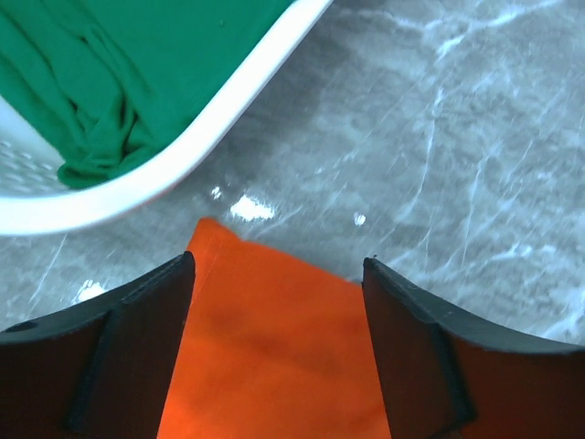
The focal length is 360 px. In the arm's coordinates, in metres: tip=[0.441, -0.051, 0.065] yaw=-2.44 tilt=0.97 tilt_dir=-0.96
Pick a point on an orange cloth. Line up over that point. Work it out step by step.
Orange cloth: at (275, 361)
Going straight down, the gripper lands at: (269, 261)
Error right in the picture ≈ 0.005 m
Error up in the picture ≈ -0.055 m
Picture right, in the arm's axes = (cos(yaw), sin(yaw)) = (cos(-2.44), sin(-2.44)) = (-0.764, -0.645)
Picture up, in the arm's axes = (-sin(yaw), cos(yaw)) = (0.645, -0.764)
Move = error right × picture right + error up × picture up = 0.005 × (-0.764, -0.645) + (-0.055) × (0.645, -0.764) = (-0.039, 0.039) m
Target = tip + move = (0.441, -0.051) + (-0.039, 0.039) = (0.402, -0.012) m
Distance to move = √((-0.039)² + 0.039²) = 0.055 m
Lined up to begin with (within 0.02 m)? 0.055 ≥ 0.02, so no
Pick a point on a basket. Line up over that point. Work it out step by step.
Basket: at (37, 206)
Going straight down, the gripper lands at: (269, 261)
Error right in the picture ≈ -0.076 m
Error up in the picture ≈ 0.017 m
Picture right, in the arm's axes = (cos(yaw), sin(yaw)) = (cos(-2.44), sin(-2.44)) = (-0.764, -0.645)
Picture up, in the arm's axes = (-sin(yaw), cos(yaw)) = (0.645, -0.764)
Move = error right × picture right + error up × picture up = -0.076 × (-0.764, -0.645) + 0.017 × (0.645, -0.764) = (0.069, 0.036) m
Target = tip + move = (0.441, -0.051) + (0.069, 0.036) = (0.510, -0.015) m
Distance to move = √(0.069² + 0.036²) = 0.078 m
Lined up to begin with (within 0.02 m)? 0.078 ≥ 0.02, so no
